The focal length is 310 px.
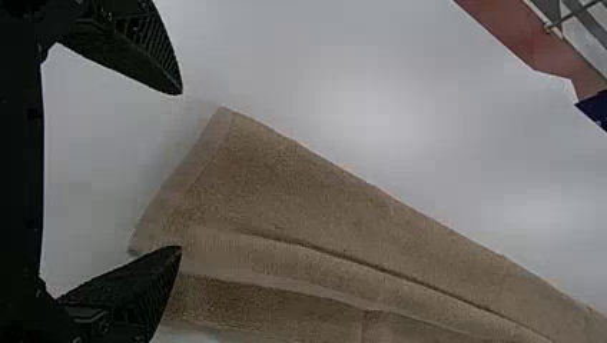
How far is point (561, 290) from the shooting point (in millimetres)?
486

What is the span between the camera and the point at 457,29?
0.512 m

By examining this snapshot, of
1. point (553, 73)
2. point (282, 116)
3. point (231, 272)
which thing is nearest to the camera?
point (231, 272)

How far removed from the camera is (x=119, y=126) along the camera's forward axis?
239mm

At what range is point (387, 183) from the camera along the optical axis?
0.363m

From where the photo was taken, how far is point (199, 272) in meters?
0.244

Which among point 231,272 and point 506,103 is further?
point 506,103

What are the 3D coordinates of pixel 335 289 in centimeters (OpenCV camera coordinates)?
(3.1, 11.4, 29.6)

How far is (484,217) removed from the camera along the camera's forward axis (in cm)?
43.8

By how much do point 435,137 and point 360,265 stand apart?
0.723 feet

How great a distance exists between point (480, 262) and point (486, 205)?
0.300 feet

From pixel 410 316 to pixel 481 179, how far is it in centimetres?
24.1

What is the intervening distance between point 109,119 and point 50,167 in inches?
2.04

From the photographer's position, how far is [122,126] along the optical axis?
0.240m

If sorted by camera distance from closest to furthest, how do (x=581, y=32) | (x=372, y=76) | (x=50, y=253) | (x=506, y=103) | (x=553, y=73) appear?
(x=50, y=253), (x=372, y=76), (x=506, y=103), (x=553, y=73), (x=581, y=32)

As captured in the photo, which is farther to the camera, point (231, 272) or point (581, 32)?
point (581, 32)

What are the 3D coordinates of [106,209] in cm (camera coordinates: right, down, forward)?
(-14.1, 2.8, 22.0)

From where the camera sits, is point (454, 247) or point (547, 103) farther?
point (547, 103)

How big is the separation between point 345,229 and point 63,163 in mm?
245

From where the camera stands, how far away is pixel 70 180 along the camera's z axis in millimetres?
215

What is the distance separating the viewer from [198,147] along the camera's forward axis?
0.860 ft

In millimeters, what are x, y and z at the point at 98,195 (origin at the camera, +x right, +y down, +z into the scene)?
(-147, 18, 220)

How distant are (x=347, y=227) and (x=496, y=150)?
327 millimetres
